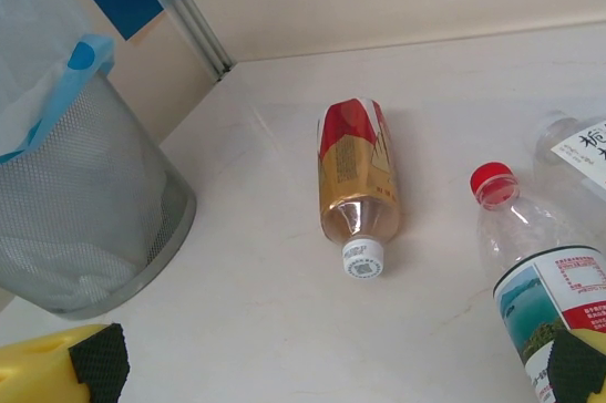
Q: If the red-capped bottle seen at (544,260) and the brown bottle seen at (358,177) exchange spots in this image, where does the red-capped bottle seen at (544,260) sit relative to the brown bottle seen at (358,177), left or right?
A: left
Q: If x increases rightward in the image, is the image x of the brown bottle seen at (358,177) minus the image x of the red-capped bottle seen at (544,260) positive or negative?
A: negative
